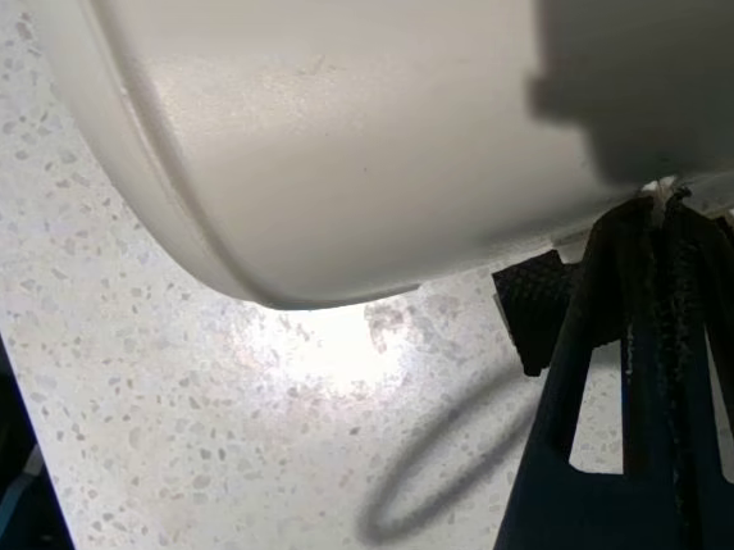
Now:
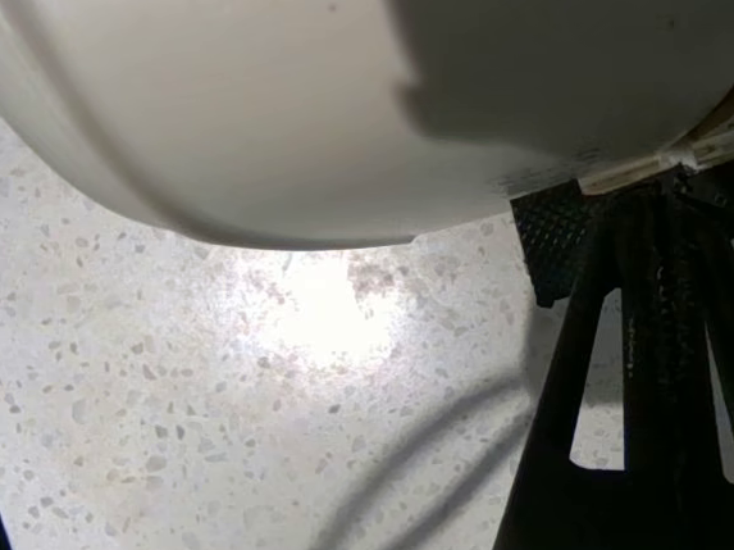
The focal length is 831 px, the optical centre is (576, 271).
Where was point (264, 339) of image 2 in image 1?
[292, 371]
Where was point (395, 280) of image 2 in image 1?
[404, 318]
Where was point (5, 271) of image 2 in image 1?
[71, 318]
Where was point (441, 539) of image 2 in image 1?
[448, 542]
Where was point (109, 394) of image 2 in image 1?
[160, 422]
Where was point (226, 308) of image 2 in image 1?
[260, 346]
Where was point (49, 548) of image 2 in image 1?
out of view
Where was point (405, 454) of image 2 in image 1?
[416, 469]
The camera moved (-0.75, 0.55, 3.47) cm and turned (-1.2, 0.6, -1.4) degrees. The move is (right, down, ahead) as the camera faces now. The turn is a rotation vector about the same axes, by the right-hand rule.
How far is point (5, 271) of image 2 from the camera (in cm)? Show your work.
In image 1: (71, 318)
Lens distortion: small
Without the rotation = (71, 318) rotated by (1.2, -0.6, 1.4) degrees = (59, 288)
Shift in x = 59 - 5 = 54 px
Pixels from centre = 59 - 576 = -517 px
Depth = (focal length * move right - pixels from centre * move ahead) / shift = (831 * (-0.75) - (-517) * 3.47) / 54 = (-623.25 - (-1793.99)) / 54 = 1170.74 / 54 = 21.7 cm
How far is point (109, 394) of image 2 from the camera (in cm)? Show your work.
In image 1: (160, 422)
Lens distortion: small
Without the rotation = (160, 422) rotated by (1.2, -0.6, 1.4) degrees = (147, 395)
Shift in x = 147 - 109 = 38 px
Pixels from centre = 147 - 576 = -429 px
Depth = (focal length * move right - pixels from centre * move ahead) / shift = (831 * (-0.75) - (-429) * 3.47) / 38 = (-623.25 - (-1488.63)) / 38 = 865.38 / 38 = 22.8 cm
